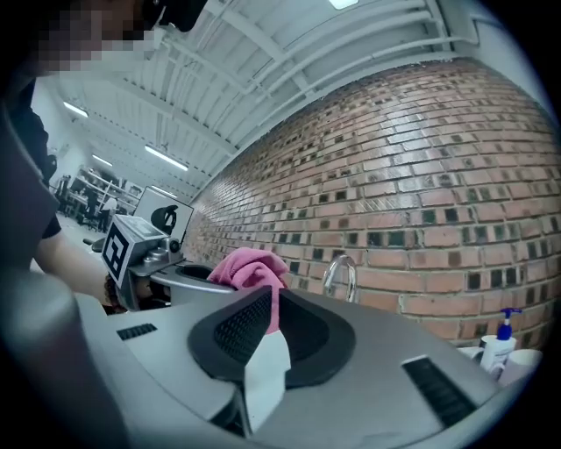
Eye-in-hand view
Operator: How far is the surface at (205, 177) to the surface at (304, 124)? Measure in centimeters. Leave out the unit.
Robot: 357.0
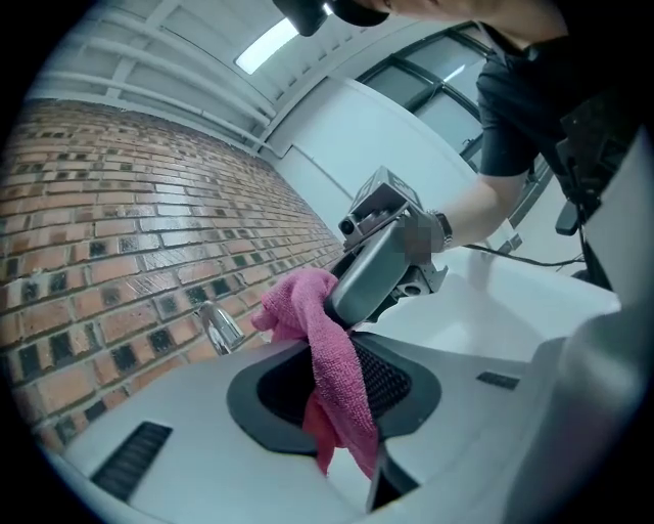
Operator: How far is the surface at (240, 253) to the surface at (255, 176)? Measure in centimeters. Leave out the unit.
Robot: 86.7
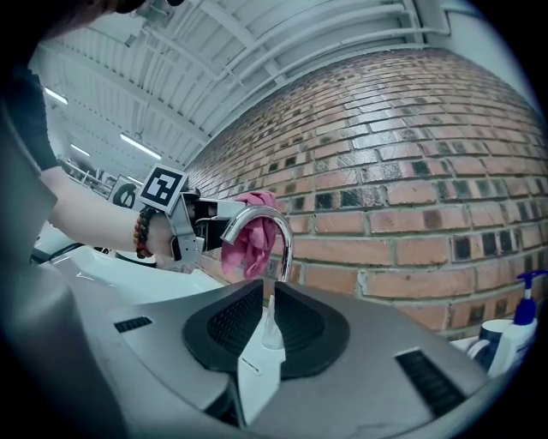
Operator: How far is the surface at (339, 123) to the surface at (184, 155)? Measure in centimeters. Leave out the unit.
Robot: 360.4
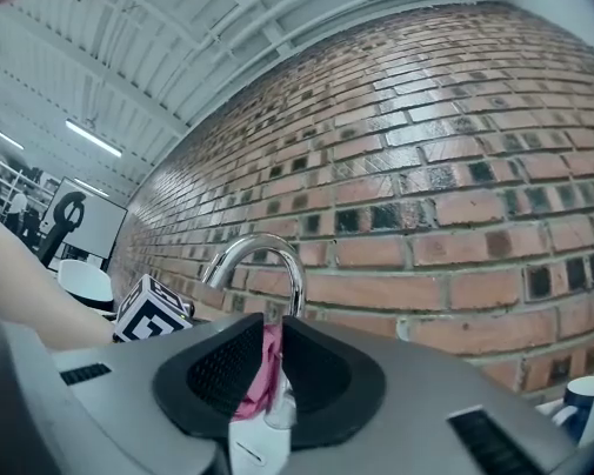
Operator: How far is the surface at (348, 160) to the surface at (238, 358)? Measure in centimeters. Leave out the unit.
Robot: 40.2
